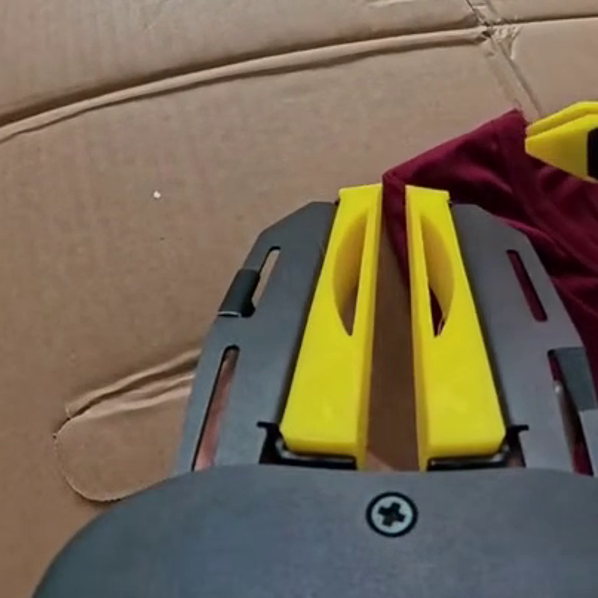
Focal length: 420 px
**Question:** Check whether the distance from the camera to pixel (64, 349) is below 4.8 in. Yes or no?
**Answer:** No

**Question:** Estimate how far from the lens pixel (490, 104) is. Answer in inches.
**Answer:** Its depth is about 10.9 in.

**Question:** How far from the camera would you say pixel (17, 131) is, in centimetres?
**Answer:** I'd say 23.4 cm.

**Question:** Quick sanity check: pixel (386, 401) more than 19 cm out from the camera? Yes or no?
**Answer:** Yes

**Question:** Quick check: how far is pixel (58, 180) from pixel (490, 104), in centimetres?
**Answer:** Estimated: 31.4 cm.

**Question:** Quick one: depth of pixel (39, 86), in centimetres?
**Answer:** Close to 23.8 cm.

